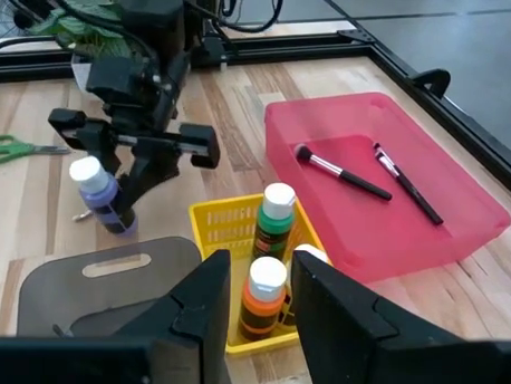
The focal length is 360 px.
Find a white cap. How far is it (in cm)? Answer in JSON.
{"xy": [268, 271], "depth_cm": 26.5}
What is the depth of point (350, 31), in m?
0.784
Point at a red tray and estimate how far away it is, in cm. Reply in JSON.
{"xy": [382, 239], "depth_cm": 42.2}
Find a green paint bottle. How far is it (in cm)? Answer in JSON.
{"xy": [276, 211], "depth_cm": 31.9}
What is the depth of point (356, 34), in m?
0.774
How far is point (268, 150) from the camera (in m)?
0.508
